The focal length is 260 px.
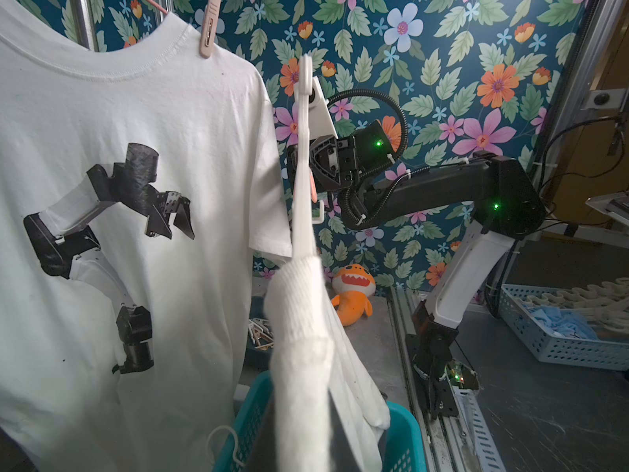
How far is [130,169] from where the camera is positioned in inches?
12.32

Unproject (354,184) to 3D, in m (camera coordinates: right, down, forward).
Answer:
(0.062, -0.076, 0.420)

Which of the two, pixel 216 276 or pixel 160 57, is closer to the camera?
pixel 160 57

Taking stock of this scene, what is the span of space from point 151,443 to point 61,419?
113 mm

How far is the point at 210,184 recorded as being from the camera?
370mm

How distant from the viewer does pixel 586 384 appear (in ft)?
2.074

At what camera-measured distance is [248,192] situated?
39.5 cm

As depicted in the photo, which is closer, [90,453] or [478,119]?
[90,453]

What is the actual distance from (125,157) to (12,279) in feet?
0.580

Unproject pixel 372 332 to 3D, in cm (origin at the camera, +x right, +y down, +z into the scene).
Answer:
(15.6, 24.6, 72.3)

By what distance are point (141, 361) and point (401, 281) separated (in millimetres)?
756

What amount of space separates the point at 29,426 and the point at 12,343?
0.096 m

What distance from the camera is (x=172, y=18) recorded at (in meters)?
0.302

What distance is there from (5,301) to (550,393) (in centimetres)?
95.7

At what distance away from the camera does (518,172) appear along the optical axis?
0.397 metres

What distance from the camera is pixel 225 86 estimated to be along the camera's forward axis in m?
0.343

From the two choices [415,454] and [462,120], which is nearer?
[415,454]

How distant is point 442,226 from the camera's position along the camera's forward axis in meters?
0.820

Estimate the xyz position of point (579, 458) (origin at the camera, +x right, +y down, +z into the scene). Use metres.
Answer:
(0.472, 0.371, 0.483)

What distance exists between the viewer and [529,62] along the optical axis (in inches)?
26.29

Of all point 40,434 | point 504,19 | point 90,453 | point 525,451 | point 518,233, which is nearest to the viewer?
point 40,434

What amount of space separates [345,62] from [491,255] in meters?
0.565

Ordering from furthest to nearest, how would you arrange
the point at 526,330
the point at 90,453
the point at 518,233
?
the point at 526,330 → the point at 518,233 → the point at 90,453
